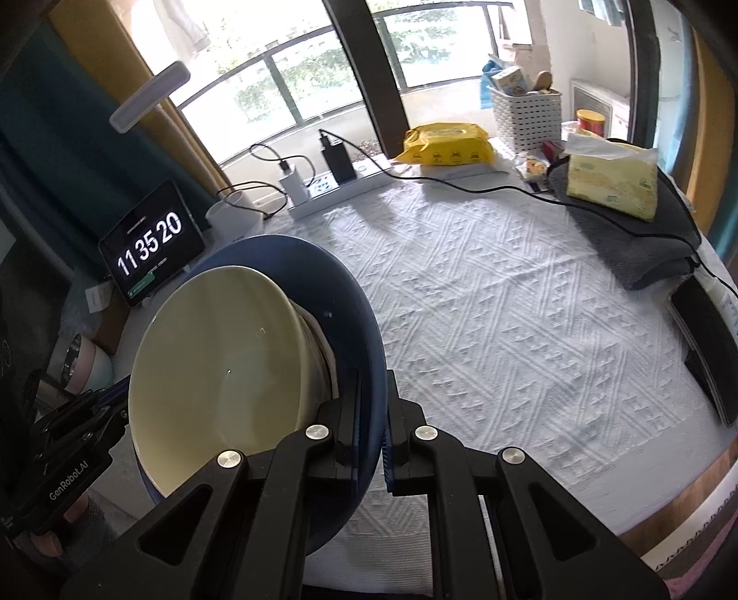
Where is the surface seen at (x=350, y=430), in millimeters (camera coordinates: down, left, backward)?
(39, 5, -78)

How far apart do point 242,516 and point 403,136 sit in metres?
0.616

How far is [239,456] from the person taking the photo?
65 mm

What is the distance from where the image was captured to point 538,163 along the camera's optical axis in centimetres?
31.6

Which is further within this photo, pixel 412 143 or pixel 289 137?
pixel 289 137

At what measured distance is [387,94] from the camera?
0.445 m

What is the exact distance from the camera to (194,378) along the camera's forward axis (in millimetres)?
144

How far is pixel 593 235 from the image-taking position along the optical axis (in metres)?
0.241

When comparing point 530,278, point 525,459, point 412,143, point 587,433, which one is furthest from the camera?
point 412,143

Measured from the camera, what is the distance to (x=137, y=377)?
11.8 cm

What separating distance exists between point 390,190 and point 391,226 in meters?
0.084

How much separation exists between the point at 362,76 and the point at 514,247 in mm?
417

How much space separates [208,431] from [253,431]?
1.14 inches

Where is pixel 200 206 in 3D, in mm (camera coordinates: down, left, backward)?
(-187, 336, -477)

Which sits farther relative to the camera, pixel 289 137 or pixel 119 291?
pixel 289 137

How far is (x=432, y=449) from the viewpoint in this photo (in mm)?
71

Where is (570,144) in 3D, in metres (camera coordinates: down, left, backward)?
(-0.169, -0.220, -0.216)

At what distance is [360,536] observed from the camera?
0.171 meters

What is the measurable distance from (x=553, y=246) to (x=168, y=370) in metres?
0.365

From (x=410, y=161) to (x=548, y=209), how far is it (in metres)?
0.209

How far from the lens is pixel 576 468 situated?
14.6 centimetres

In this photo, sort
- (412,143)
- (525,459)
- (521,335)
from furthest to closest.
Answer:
(412,143), (521,335), (525,459)

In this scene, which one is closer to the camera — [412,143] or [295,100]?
[412,143]
